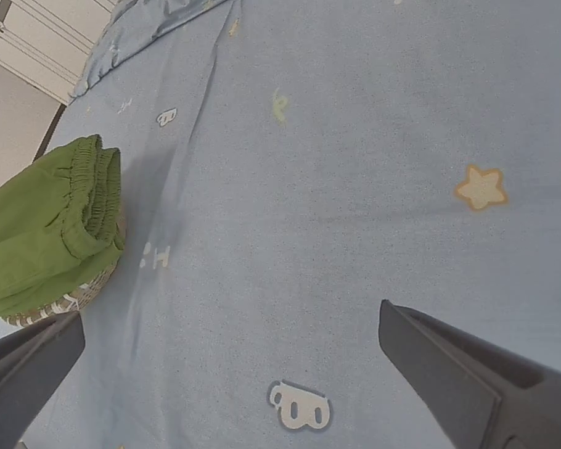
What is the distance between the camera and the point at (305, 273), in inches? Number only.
10.5
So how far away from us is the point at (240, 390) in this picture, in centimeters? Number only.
25.9
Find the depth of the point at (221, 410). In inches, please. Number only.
10.2
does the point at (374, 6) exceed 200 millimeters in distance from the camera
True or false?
true
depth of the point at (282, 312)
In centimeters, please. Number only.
26.5
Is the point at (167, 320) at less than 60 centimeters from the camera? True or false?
true
